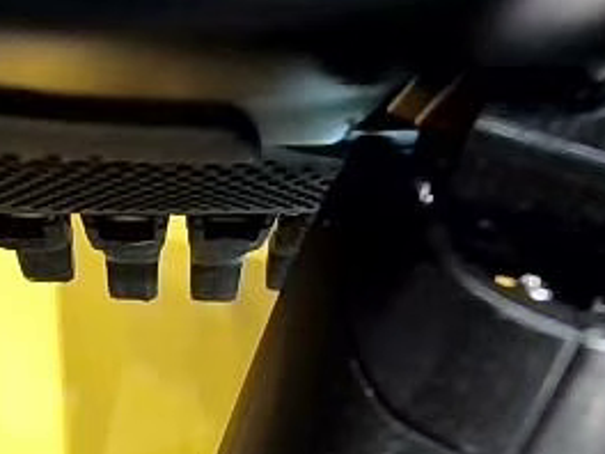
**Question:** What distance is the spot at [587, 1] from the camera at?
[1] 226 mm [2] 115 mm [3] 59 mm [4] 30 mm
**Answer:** [3] 59 mm

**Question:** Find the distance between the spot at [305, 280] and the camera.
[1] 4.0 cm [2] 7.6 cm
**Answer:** [2] 7.6 cm

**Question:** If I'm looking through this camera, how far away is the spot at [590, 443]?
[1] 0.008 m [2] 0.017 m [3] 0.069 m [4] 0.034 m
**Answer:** [3] 0.069 m

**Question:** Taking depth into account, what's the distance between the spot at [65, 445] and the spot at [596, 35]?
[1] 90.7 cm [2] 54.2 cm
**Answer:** [2] 54.2 cm

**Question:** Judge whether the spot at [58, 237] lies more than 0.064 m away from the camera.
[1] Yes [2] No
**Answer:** [1] Yes

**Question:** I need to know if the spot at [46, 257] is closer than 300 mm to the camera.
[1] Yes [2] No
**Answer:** [1] Yes

